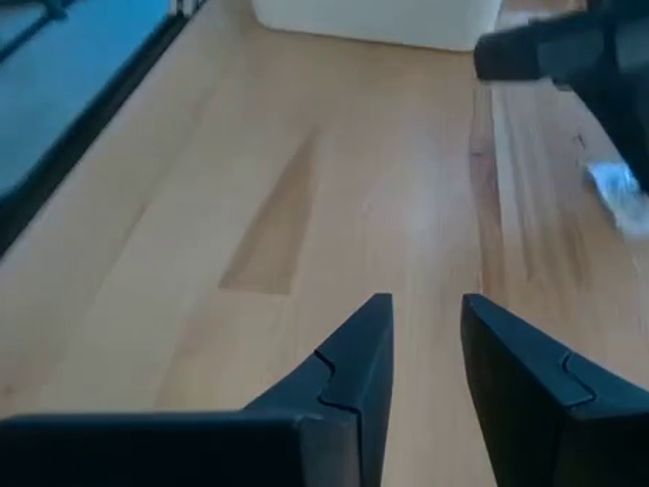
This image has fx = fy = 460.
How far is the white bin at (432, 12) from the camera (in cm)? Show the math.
Real size ~ 17.3 cm
Opposite edges: (256, 13), (497, 13)
Size in the image = 497 - 256 = 241 px
Depth = focal length * real size / size in the image = 460 * 17.3 / 241 = 33.0 cm
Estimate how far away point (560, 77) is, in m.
0.191
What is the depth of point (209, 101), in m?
0.288
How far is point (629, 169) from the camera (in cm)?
25.5
